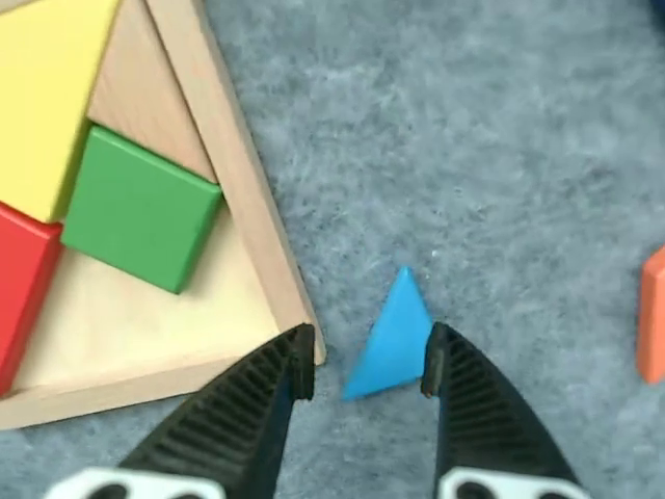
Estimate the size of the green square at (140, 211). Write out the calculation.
True span ≈ 3.6 cm
Endpoints: (76, 183), (205, 239)
Span in the image = √((205 − 76)² + (239 − 183)²) = 141 px
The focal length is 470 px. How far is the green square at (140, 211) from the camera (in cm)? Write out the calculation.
Depth = focal length × true span / span in the image = 470 × 3.6 / 141 = 12.0 cm
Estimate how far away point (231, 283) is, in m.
0.139
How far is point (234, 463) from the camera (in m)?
0.080
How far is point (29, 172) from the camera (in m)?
0.122
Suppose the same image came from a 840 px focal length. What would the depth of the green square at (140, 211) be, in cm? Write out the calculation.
Depth = focal length × true span / span in the image = 840 × 3.6 / 141 = 21.4 cm
